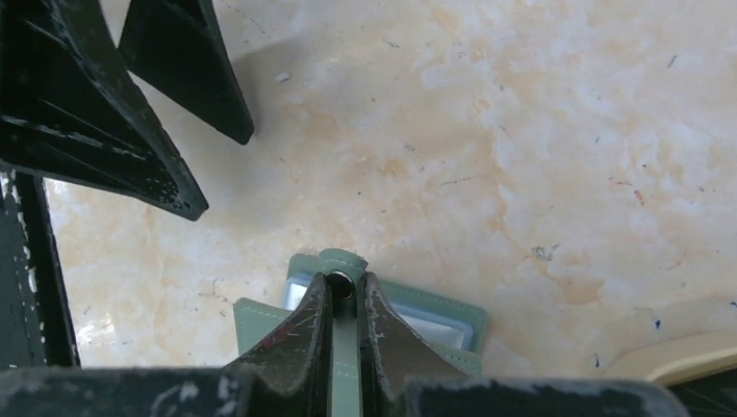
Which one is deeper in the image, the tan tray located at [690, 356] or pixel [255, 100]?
pixel [255, 100]
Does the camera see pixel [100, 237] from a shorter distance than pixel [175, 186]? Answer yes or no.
no
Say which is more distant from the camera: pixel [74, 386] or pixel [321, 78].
pixel [321, 78]
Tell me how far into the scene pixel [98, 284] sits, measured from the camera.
260mm
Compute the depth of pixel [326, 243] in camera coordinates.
244mm
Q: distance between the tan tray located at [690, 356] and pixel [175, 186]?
216mm
